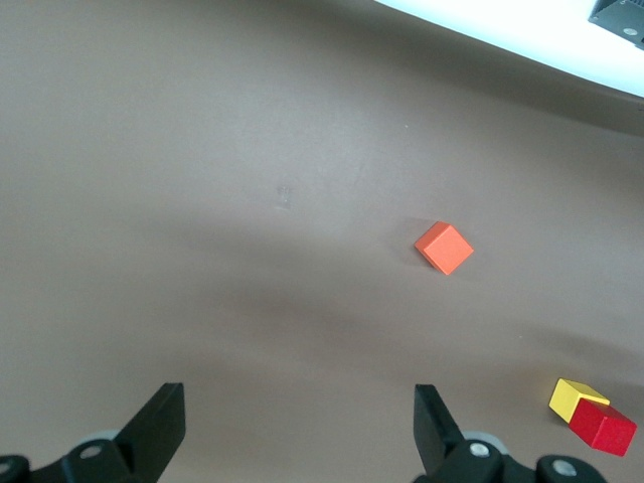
1. gripper aperture needed for the orange-red cube @ (x=441, y=246)? [centimeters] Number only.
6.3
2. Find the distance between the orange-red cube @ (x=441, y=246) and the camera. [centimeters] Number only.
51.8
3. How far does the yellow block @ (x=569, y=391) lie from the point of view of this shot? [centimeters] Number only.
58.3
